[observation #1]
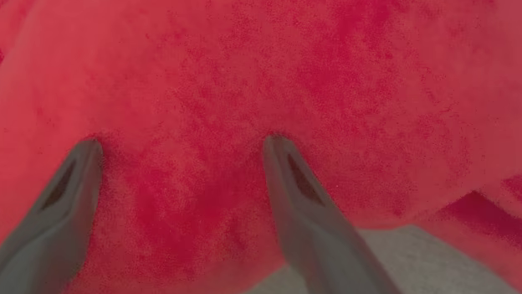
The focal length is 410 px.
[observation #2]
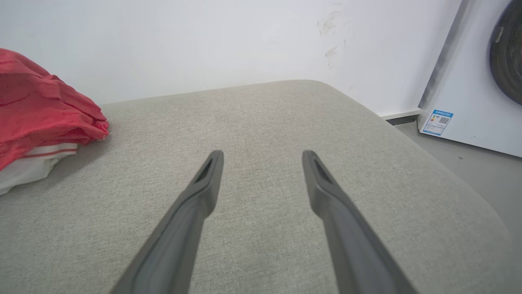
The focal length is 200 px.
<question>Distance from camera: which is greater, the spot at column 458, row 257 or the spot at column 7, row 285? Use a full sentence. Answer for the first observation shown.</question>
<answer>Of the spot at column 458, row 257 and the spot at column 7, row 285, the more remote from the camera is the spot at column 458, row 257.</answer>
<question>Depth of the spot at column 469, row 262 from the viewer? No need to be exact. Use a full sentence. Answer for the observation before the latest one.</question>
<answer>Relative to the camera, the spot at column 469, row 262 sits at a depth of 14 cm.</answer>
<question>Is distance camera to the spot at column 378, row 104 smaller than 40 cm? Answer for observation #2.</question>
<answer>no</answer>
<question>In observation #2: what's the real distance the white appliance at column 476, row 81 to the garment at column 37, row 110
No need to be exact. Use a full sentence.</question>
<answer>As the crow flies, the white appliance at column 476, row 81 to the garment at column 37, row 110 is 115 cm.</answer>
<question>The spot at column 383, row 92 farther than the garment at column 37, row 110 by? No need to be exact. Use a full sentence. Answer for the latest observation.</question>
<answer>Compared with the garment at column 37, row 110, the spot at column 383, row 92 is farther from the lens by 61 cm.</answer>
